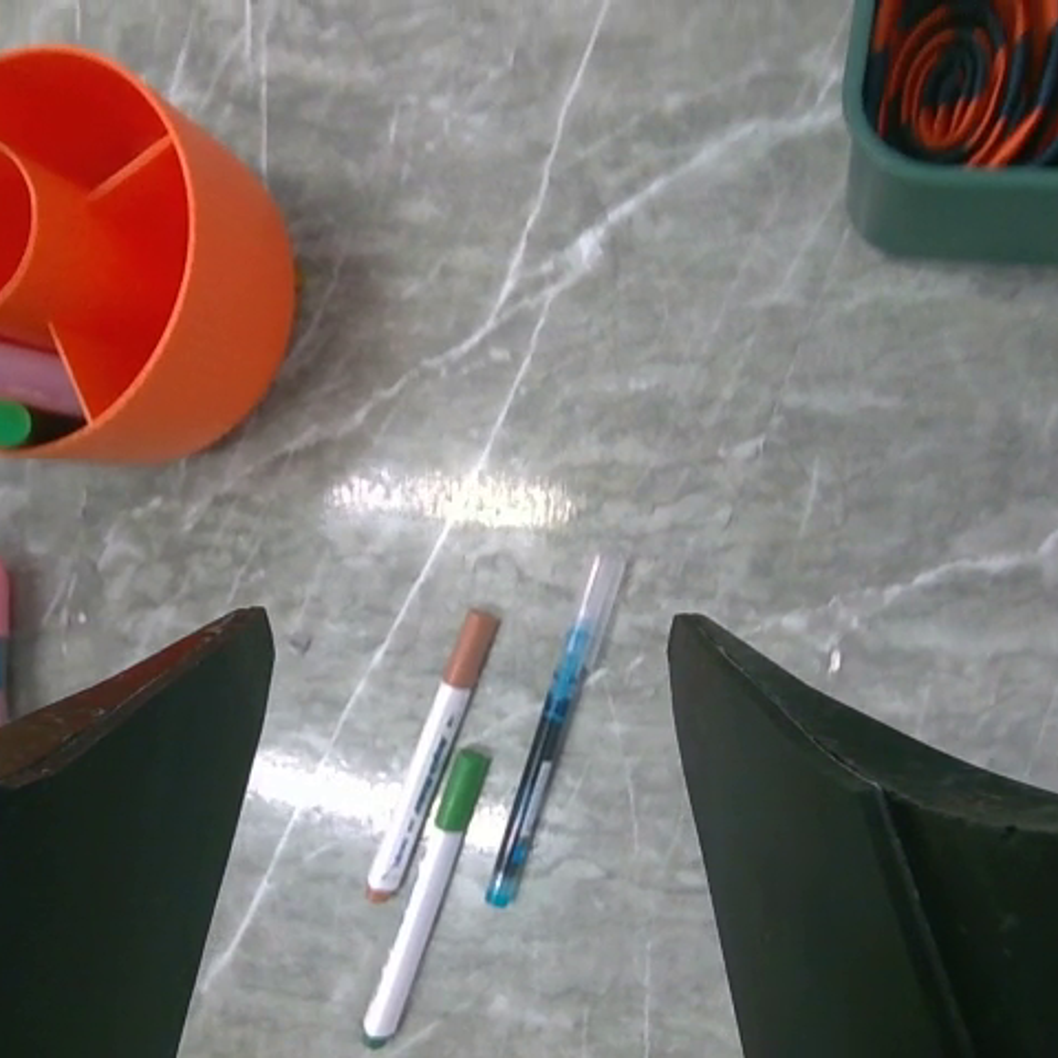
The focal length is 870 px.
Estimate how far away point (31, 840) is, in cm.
7.5
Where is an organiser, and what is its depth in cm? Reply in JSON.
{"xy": [89, 230], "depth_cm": 29.6}
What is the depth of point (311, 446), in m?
0.378
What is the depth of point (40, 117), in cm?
33.2
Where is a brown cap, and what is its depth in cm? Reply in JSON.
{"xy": [481, 627], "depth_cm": 34.2}
